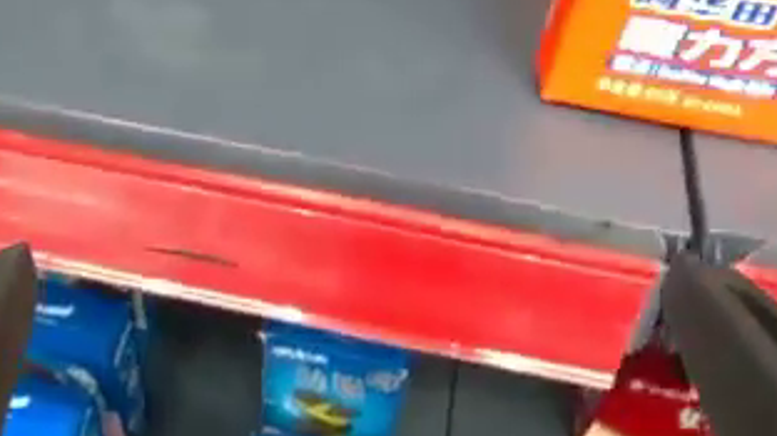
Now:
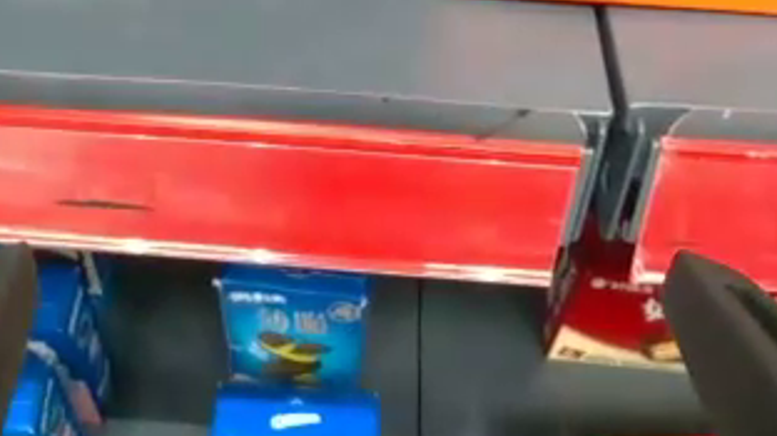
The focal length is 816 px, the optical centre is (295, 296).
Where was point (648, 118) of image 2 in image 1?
[726, 244]
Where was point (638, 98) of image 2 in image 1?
[718, 224]
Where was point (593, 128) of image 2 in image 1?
[672, 246]
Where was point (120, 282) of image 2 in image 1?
[166, 322]
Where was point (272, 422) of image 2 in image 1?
out of view
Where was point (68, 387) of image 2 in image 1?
[103, 417]
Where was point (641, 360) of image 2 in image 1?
out of view
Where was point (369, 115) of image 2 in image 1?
[459, 207]
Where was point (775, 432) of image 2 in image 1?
on the gripper
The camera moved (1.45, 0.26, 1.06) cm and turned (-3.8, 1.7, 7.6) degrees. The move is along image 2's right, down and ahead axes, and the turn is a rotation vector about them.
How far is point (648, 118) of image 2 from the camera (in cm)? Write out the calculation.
Match in image 1: (726, 244)
Lens distortion: small
With the camera's turn undone = (726, 244) rotated by (3.8, -1.7, -7.6) degrees = (685, 136)
Disparity in x = 685 - 648 = 37 px
Pixels from centre = 685 - 295 = 390 px
Depth = (focal length * move right - pixels from centre * move ahead) / disparity = (816 * 1.45 - 390 * 1.06) / 37 = (1183.2 - 413.4) / 37 = 769.8 / 37 = 20.8 cm
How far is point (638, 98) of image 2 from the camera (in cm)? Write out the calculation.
Match in image 1: (718, 224)
Lens distortion: small
With the camera's turn undone = (718, 224) rotated by (3.8, -1.7, -7.6) degrees = (675, 117)
Disparity in x = 675 - 638 = 37 px
Pixels from centre = 675 - 295 = 380 px
Depth = (focal length * move right - pixels from centre * move ahead) / disparity = (816 * 1.45 - 380 * 1.06) / 37 = (1183.2 - 402.8) / 37 = 780.4 / 37 = 21.1 cm
